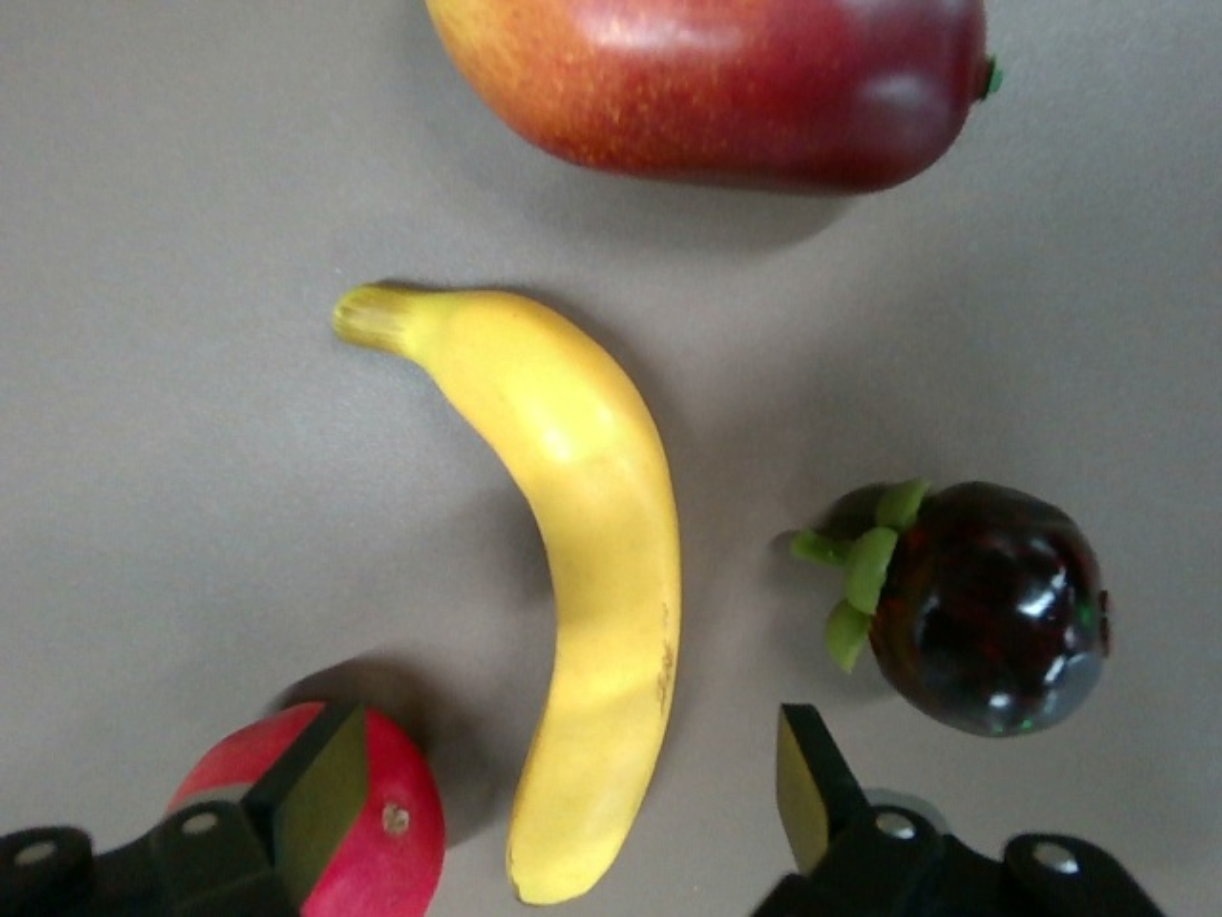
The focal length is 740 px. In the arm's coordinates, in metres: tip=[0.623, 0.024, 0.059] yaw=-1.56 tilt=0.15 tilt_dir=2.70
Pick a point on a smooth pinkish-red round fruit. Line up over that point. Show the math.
Smooth pinkish-red round fruit: at (373, 841)
Where the gripper would land: (583, 684)
Gap right in the image ≈ -0.054 m
Gap up in the image ≈ -0.038 m
Image right, in the arm's axes = (cos(yaw), sin(yaw)) = (cos(-1.56), sin(-1.56)) = (0.011, -1.000)
Image up, in the arm's axes = (-sin(yaw), cos(yaw)) = (1.000, 0.011)
Move = gap right · image right + gap up · image up = -0.054 · (0.011, -1.000) + (-0.038) · (1.000, 0.011) = (-0.039, 0.054) m
New position = tip + move = (0.623, 0.024) + (-0.039, 0.054) = (0.584, 0.078) m
Length of the move = √((-0.039)² + 0.054²) = 0.067 m
Lined up already (within 0.02 m)? 0.067 ≥ 0.02, so no
